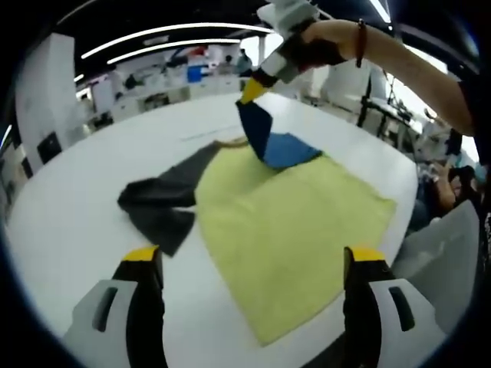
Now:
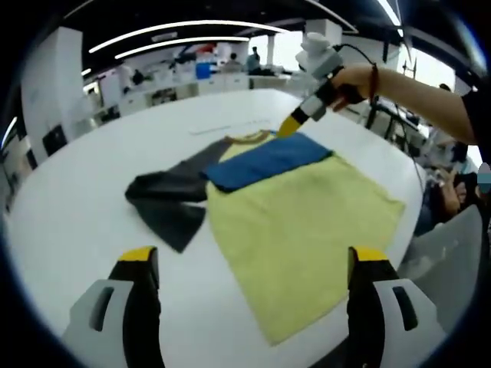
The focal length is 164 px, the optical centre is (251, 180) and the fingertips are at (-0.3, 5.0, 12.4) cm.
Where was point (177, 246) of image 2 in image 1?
[168, 251]
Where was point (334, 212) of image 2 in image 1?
[323, 213]
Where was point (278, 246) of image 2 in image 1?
[266, 248]
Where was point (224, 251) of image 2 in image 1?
[213, 255]
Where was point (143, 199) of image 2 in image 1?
[134, 206]
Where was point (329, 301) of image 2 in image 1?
[320, 302]
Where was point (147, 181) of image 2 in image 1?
[138, 188]
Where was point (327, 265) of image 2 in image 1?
[316, 266]
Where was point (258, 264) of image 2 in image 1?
[246, 267]
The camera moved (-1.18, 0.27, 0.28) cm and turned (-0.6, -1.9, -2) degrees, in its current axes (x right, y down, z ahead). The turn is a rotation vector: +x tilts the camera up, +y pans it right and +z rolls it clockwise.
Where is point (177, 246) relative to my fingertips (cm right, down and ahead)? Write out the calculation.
Match in image 1: (168, 251)
Lens distortion: too large to triangulate
Estimated depth ~ 19.3 cm
Right of the camera ~ -10.1 cm
Down from the camera ~ 9.0 cm
Offset = (right, down, depth) - fingertips = (-10.1, 9.0, 19.3) - (-0.3, 5.0, 12.4) = (-9.8, 4.0, 6.9) cm
Is that point where the fingertips would close? no
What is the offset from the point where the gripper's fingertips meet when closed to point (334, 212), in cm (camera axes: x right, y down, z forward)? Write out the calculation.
Match in image 1: (323, 213)
Lens distortion: too large to triangulate
Estimated depth ~ 24.6 cm
Right of the camera ~ 14.0 cm
Down from the camera ~ 5.5 cm
Offset = (right, down, depth) - fingertips = (14.0, 5.5, 24.6) - (-0.3, 5.0, 12.4) = (14.3, 0.5, 12.2) cm
Is that point where the fingertips would close? no
